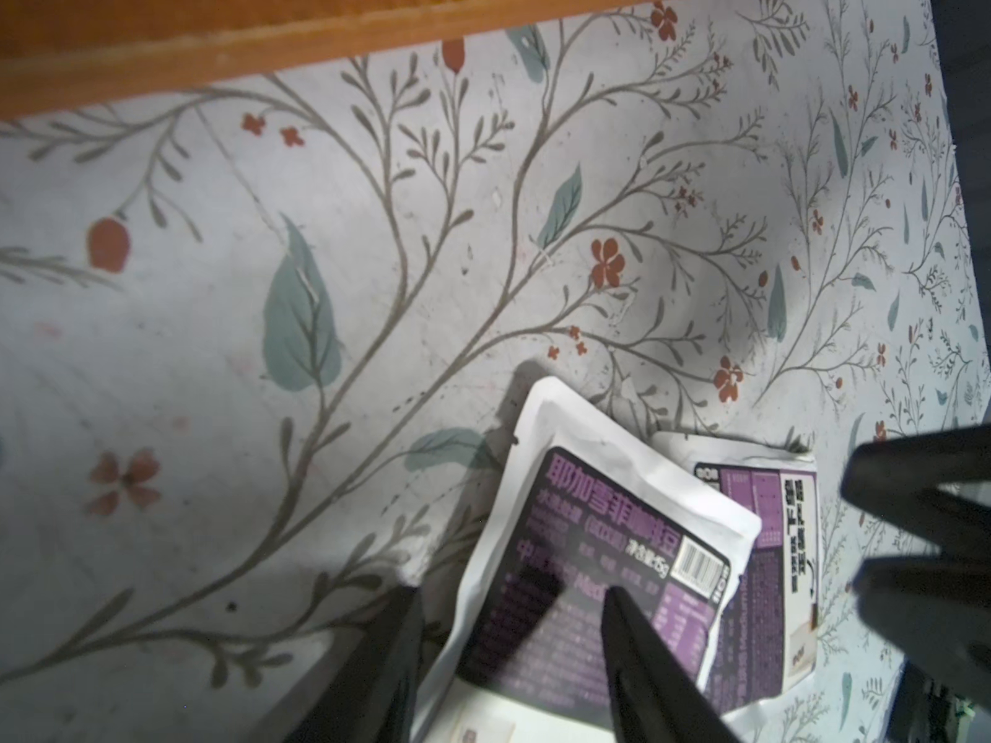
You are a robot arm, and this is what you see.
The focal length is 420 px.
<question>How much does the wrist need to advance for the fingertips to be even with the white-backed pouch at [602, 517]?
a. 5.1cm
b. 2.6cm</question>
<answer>b. 2.6cm</answer>
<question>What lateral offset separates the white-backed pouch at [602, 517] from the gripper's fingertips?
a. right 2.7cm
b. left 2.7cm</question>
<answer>a. right 2.7cm</answer>
